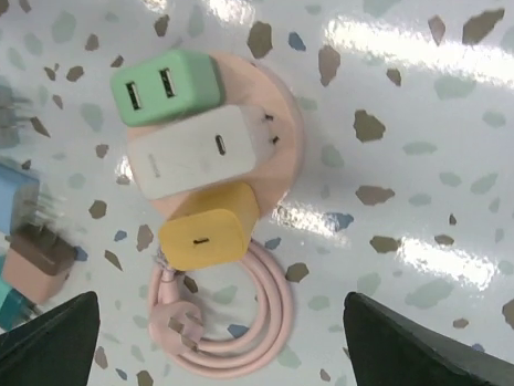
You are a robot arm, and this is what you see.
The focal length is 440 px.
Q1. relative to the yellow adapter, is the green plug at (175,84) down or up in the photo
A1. up

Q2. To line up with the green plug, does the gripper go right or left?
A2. left

